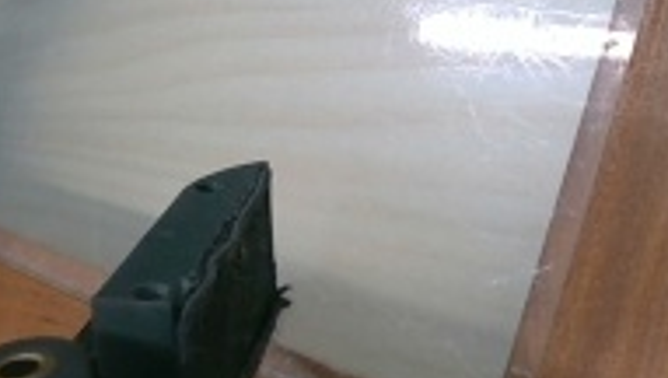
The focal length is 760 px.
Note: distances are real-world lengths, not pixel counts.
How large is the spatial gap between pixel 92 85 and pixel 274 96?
71 millimetres

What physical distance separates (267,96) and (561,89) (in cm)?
7.7

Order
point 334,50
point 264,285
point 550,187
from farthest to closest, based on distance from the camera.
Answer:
1. point 334,50
2. point 550,187
3. point 264,285

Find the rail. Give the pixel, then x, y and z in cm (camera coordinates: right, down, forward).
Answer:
(659,169), at (3.6, -0.2, 8.0)

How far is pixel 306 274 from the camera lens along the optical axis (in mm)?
168

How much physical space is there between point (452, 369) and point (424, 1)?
3.50 inches

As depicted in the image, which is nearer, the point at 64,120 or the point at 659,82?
the point at 659,82

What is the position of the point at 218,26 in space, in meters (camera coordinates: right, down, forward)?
(-0.032, -0.046, 0.216)

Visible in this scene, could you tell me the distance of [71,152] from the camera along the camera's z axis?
228mm

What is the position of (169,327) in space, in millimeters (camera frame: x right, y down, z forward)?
(-15, 12, 71)

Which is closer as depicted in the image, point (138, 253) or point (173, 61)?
point (138, 253)

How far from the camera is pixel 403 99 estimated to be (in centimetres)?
17.2

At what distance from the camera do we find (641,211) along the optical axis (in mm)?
79

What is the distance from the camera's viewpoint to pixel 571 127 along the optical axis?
14.4 centimetres

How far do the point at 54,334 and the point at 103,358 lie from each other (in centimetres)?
5.1

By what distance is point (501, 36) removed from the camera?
0.163m

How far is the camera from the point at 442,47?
0.171 m

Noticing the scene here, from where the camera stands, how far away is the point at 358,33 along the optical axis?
0.613ft
